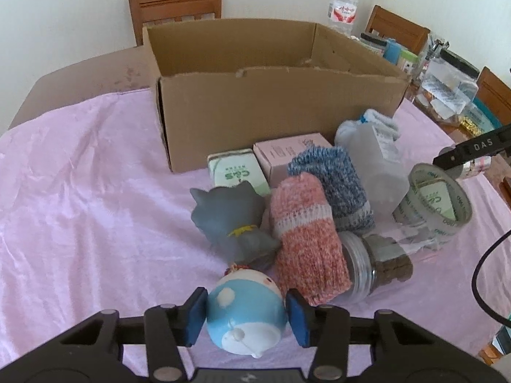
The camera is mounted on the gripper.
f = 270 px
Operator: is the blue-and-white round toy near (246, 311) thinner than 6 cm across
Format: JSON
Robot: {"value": true}
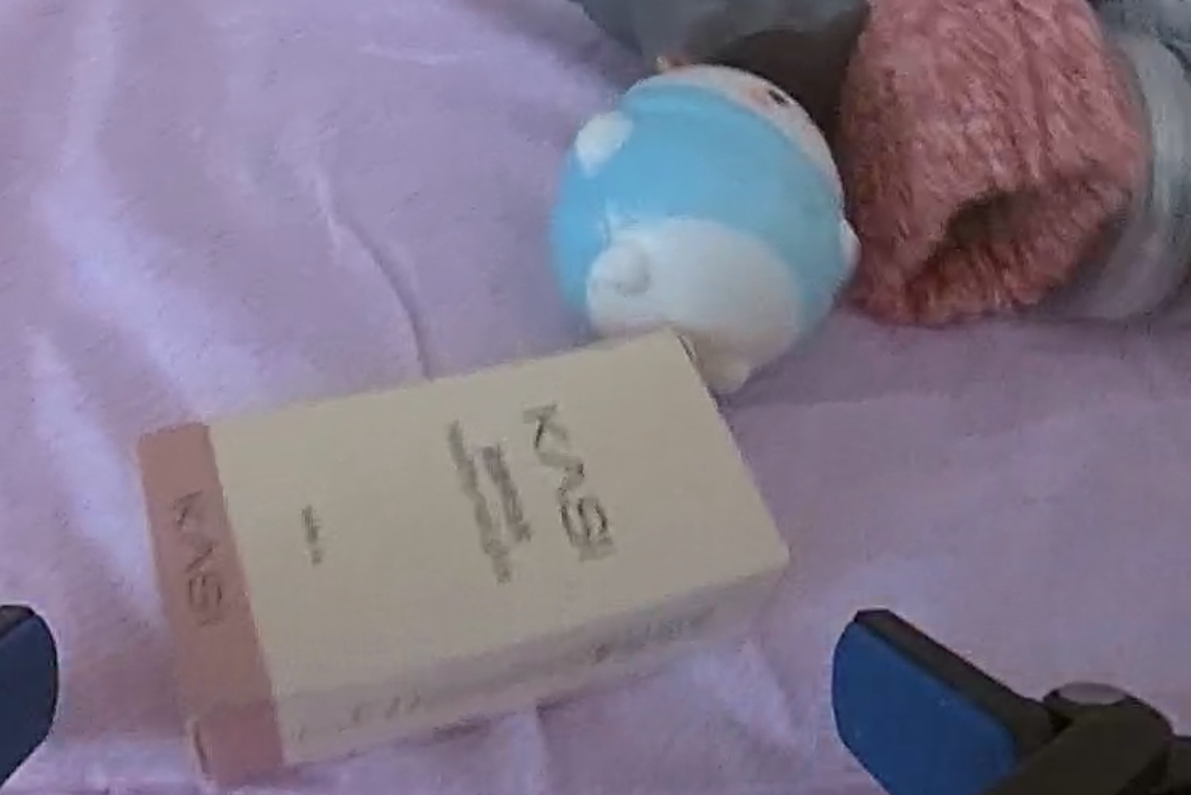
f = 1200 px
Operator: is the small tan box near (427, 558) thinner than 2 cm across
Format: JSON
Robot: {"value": false}
